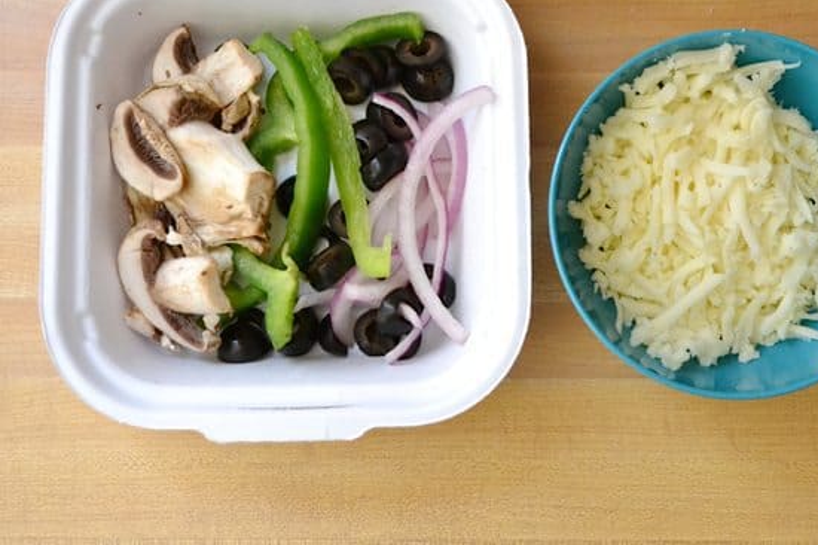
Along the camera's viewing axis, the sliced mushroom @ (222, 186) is 51 cm out.
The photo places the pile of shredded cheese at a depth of 49 cm.
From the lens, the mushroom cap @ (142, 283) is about 50 cm away.
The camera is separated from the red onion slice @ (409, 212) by 51 cm.
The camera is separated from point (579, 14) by 53 cm.
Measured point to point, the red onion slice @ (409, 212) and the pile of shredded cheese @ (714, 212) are 10 cm apart.
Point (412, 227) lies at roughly 52 cm from the camera.
